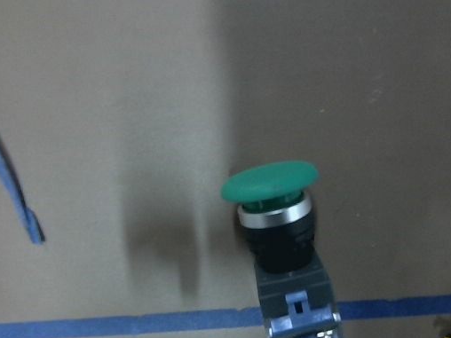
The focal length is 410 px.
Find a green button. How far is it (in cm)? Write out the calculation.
Pixel: (270, 186)
Endpoints: (223, 197), (317, 176)
Size in pixels = sqrt((317 - 223)^2 + (197 - 176)^2) = 96 px
Physical size ≈ 3.6 cm
Distance = focal length * physical size / size in pixels = 410 * 3.6 / 96 = 15.4 cm
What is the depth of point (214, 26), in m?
0.172
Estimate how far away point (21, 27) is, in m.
0.170
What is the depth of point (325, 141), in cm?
18.3
